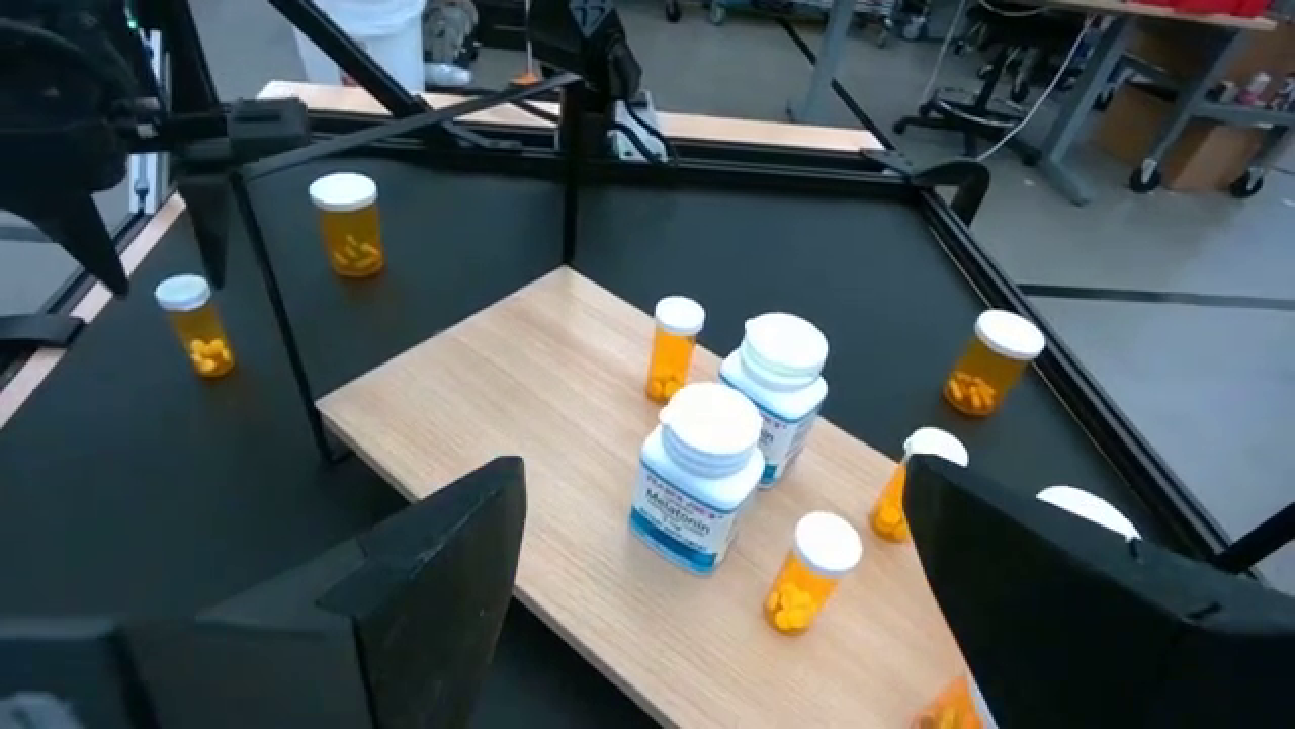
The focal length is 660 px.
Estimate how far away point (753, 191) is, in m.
0.691
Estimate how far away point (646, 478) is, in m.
0.286
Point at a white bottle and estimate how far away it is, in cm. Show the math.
Location: (771, 367)
Edges: (721, 376), (814, 417)
Apparent size = √((814 − 721)² + (417 − 376)²) = 102 px
Actual size ≈ 4.9 cm
Depth = focal length × actual size / apparent size = 660 × 4.9 / 102 = 31.7 cm
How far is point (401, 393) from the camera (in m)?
0.364
